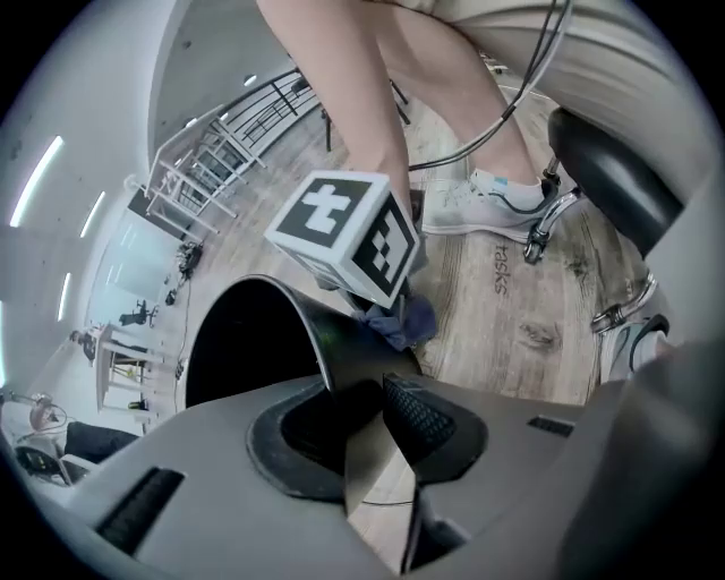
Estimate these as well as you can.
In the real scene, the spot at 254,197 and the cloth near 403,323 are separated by one hundred forty-seven centimetres, point to point.
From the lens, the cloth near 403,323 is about twenty-one centimetres away.
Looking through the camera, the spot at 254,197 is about one hundred ten centimetres away.
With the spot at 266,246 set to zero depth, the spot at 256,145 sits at one hundred twenty-six centimetres.
